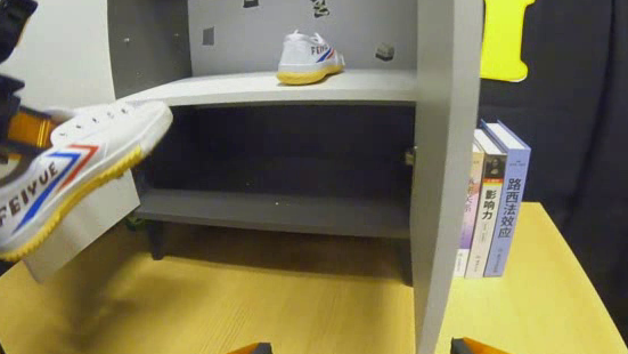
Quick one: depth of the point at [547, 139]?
850 millimeters.
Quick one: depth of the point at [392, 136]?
754 millimeters.
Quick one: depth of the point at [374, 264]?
597 millimeters.
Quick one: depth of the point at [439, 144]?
212 millimeters.
